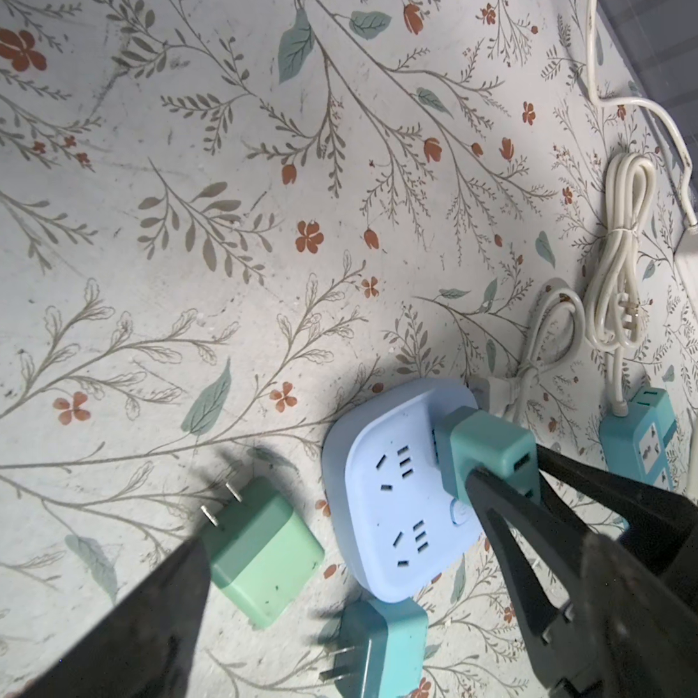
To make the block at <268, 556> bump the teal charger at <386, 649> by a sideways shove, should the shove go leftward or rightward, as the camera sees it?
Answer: Rightward
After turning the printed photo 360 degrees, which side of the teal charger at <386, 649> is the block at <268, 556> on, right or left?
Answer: Left
